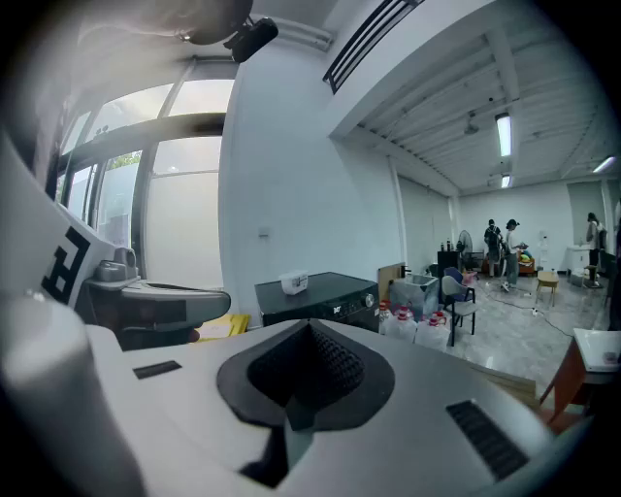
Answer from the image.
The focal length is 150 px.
(1) Depth of pixel x=260, y=210 from the viewer?
A. 1.22 metres
B. 0.16 metres
C. 0.62 metres
D. 0.32 metres
Solution: A
(2) How far away from the viewer does pixel x=426, y=304 sit?
A. 2.88 metres
B. 1.41 metres
Solution: B
(3) Which of the two, pixel x=263, y=115 or pixel x=402, y=258, is further from the camera?
A. pixel x=263, y=115
B. pixel x=402, y=258
Solution: B
(4) Quick check: how far is pixel x=347, y=256 from pixel x=263, y=115?
A. 0.84 metres
B. 0.40 metres
C. 1.78 metres
Solution: C
